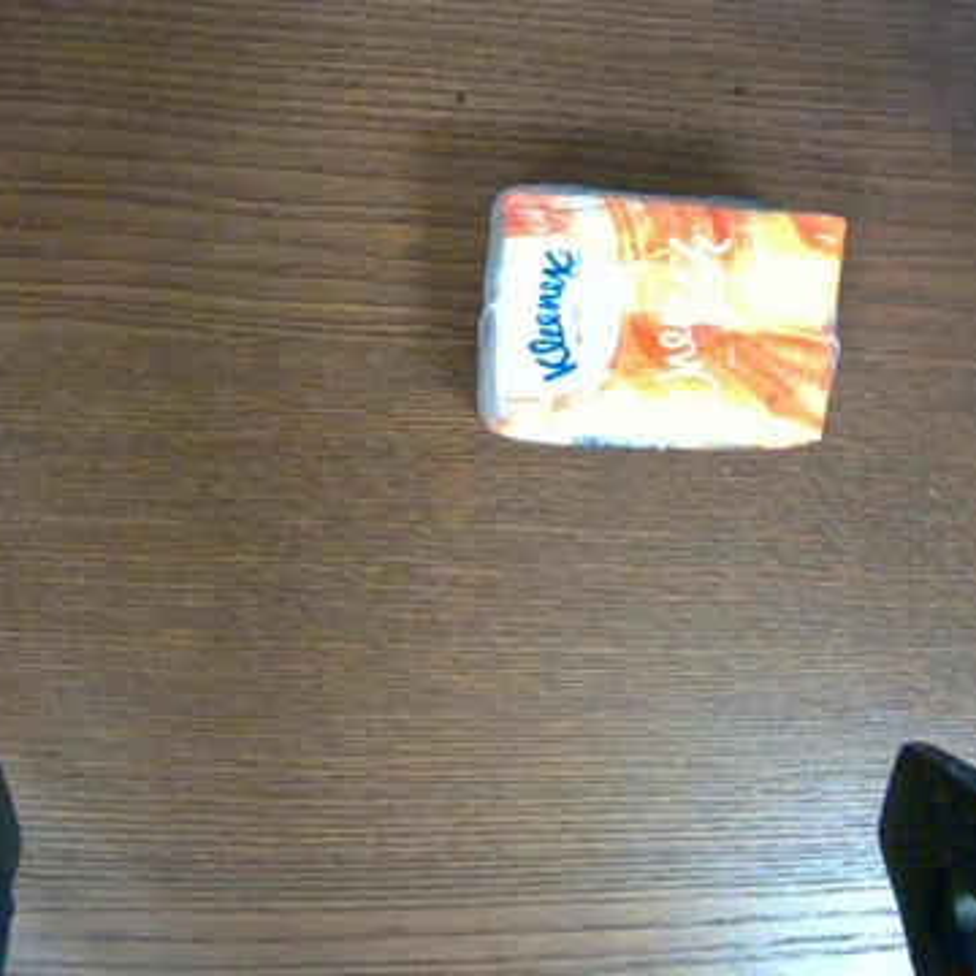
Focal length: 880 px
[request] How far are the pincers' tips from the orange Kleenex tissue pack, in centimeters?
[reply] 12.5
